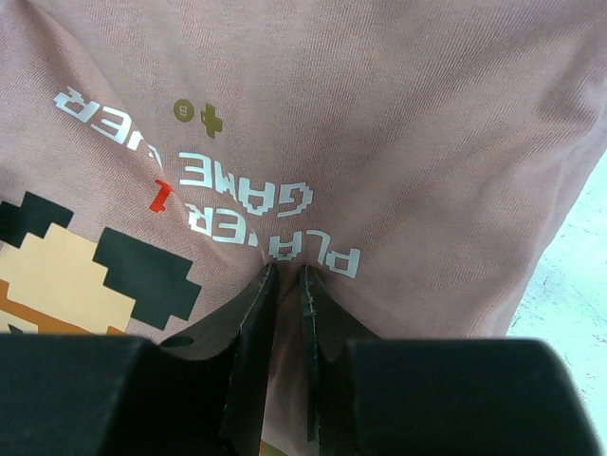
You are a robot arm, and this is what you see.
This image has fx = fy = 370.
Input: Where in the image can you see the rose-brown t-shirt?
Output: (x=398, y=142)
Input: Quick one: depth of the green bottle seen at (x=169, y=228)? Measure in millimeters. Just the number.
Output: Not in view
